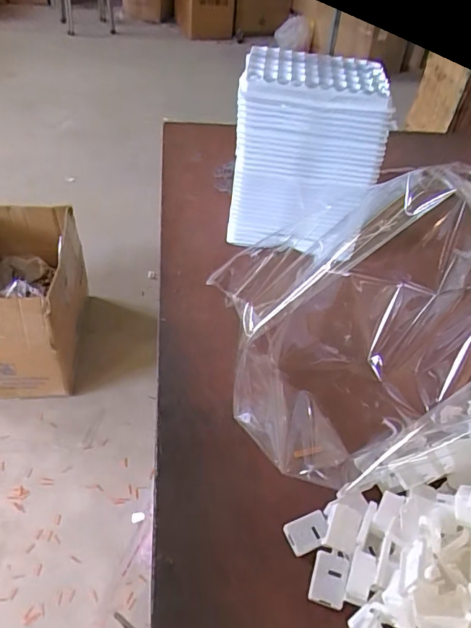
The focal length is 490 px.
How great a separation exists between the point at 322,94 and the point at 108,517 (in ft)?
3.02

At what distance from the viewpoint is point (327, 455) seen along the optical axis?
34.9cm

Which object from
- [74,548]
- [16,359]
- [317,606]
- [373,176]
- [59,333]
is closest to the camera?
[317,606]

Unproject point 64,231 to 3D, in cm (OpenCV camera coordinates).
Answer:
(-43.3, -21.0, 123.4)

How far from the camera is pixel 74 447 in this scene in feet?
3.65

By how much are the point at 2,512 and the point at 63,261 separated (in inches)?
22.20

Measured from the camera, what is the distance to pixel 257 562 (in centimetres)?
29.3

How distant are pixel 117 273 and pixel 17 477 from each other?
0.73 m

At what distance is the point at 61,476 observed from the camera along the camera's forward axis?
1.05 metres

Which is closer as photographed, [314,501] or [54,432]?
[314,501]

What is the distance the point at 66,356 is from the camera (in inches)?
48.03

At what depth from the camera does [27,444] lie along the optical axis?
3.609 ft

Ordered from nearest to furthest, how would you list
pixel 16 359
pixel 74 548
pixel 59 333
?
pixel 74 548 → pixel 16 359 → pixel 59 333

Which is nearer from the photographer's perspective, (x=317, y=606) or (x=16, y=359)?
(x=317, y=606)

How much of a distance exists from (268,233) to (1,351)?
801mm

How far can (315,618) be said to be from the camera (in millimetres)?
271

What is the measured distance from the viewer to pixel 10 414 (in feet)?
3.80

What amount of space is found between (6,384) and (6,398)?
6.7 cm

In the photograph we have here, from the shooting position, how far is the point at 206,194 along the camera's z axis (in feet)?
1.89

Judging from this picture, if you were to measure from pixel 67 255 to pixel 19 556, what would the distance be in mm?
664

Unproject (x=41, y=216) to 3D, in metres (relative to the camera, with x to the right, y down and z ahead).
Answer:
(-0.489, -0.247, 1.225)

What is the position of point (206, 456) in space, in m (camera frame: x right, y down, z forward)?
(-0.020, 0.098, 0.335)

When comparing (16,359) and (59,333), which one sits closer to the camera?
(16,359)
